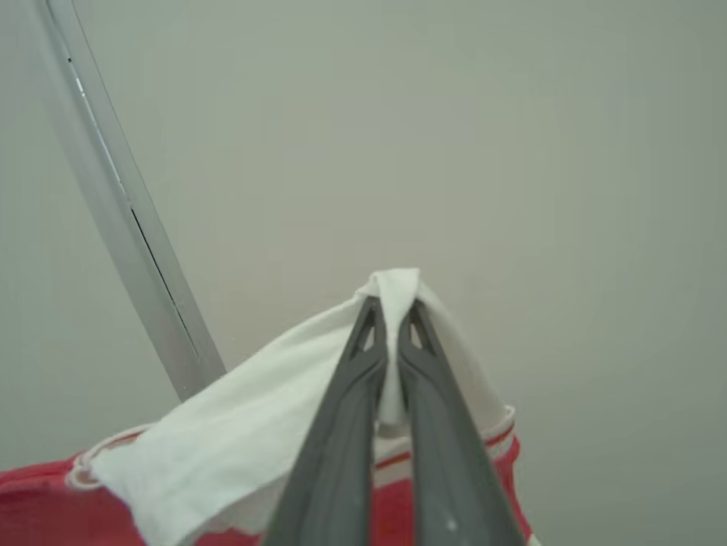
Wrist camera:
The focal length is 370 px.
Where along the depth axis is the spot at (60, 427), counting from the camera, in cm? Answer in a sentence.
The camera is separated from the spot at (60, 427) by 53.2 cm.
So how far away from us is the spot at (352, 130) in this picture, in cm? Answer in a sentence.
In this image, the depth of the spot at (352, 130) is roughly 41.2 cm.
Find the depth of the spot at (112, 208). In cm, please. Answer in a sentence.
The z-distance from the camera to the spot at (112, 208) is 45.8 cm.
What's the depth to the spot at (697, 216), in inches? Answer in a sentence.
Measured from the camera, the spot at (697, 216) is 15.3 in away.
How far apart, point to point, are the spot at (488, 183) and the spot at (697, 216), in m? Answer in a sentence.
The spot at (488, 183) and the spot at (697, 216) sit about 0.235 m from each other.
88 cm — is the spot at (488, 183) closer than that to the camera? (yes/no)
yes
